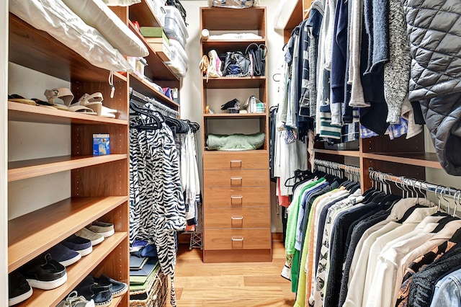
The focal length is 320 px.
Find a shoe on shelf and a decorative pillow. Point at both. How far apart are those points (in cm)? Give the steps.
Shoe on shelf: pixel (44, 272), depth ≈ 118.3 cm
Decorative pillow: pixel (235, 142), depth ≈ 296.3 cm
Offset across the image ≈ 91.3 cm
Depth offset = 296.3 − 118.3 = 178.0 cm
Distance = √(offset across the image² + depth offset²) = √(91.3² + 178.0²) = 200.0 cm
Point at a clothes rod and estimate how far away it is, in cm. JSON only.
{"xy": [153, 102], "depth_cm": 218.8}
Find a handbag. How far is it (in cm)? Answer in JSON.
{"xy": [257, 58], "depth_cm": 293.9}
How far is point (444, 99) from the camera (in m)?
0.889
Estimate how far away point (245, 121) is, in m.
3.317
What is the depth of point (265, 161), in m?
2.866
